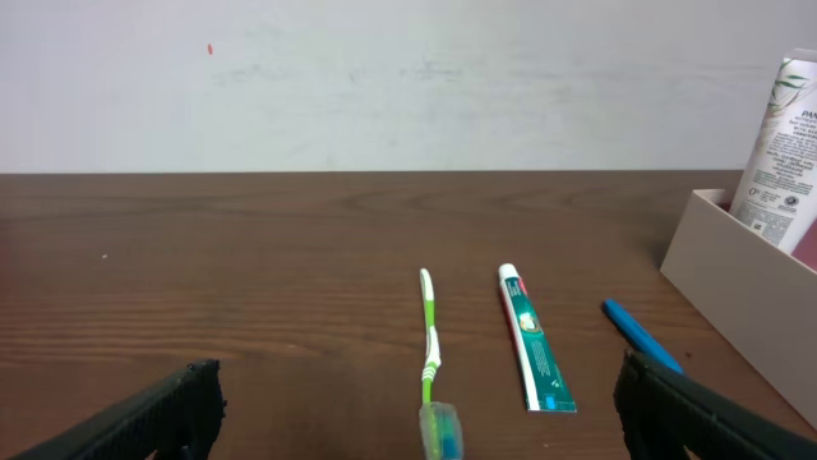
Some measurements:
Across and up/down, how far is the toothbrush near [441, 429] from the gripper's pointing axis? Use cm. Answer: Shift 1.9 centimeters to the right and 14.8 centimeters down.
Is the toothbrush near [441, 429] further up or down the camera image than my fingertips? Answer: In the camera image, the toothbrush near [441, 429] appears further down.
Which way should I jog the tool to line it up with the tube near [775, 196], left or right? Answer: The tube near [775, 196]? right.
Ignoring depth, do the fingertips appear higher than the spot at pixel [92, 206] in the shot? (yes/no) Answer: No.
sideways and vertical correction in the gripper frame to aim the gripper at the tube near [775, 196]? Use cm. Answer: Aligning the claw with the tube near [775, 196] in the end effector's frame takes 28.4 centimeters to the right and 4.4 centimeters down.
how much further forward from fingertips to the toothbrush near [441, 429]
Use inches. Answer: Something like 4.0 inches.
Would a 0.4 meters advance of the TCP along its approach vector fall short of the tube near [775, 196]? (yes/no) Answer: no
